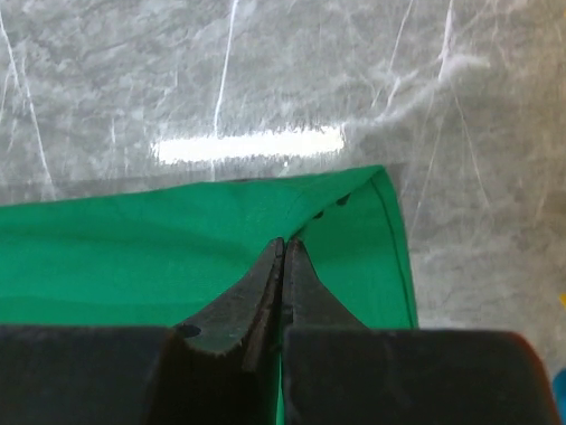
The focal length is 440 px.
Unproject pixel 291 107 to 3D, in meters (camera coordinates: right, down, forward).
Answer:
(0.005, -0.057, 0.240)

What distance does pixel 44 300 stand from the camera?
30.9 cm

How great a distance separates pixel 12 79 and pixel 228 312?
1.012 ft

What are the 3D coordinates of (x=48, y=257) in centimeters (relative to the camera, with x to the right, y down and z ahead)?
(-15.4, 3.0, 29.5)

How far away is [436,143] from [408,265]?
6.4 cm

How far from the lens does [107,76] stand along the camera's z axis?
281 mm

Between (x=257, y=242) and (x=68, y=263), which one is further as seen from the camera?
(x=68, y=263)

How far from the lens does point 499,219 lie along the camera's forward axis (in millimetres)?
209

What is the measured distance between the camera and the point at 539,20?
0.623ft

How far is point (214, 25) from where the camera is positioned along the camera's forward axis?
249mm

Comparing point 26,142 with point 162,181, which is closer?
point 162,181

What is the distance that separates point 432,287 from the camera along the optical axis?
226 mm

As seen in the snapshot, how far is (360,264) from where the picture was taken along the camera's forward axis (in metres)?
0.23

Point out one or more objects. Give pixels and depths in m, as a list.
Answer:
- green hem (377,233): 0.227 m

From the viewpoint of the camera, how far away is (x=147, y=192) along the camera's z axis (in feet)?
0.92

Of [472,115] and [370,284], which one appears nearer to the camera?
[472,115]

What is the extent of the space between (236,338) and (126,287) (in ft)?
0.77

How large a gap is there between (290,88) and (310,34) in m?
0.03
